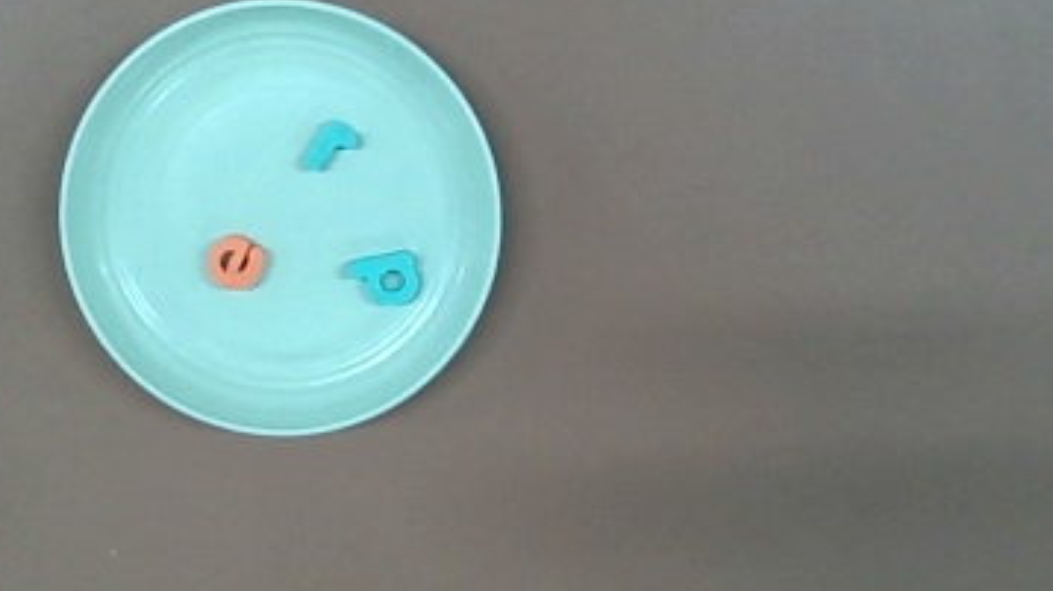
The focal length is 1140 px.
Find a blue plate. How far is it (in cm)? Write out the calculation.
Position in the image: (277, 189)
Edge pixels: (60, 217), (498, 217)
Size in the image = 498 - 60 = 438 px
Actual size ≈ 19.7 cm
Distance from the camera = focal length * actual size / size in the image = 1140 * 19.7 / 438 = 51.3 cm
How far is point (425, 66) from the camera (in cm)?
49.9
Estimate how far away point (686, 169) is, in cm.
53.6
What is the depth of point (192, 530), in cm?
57.0
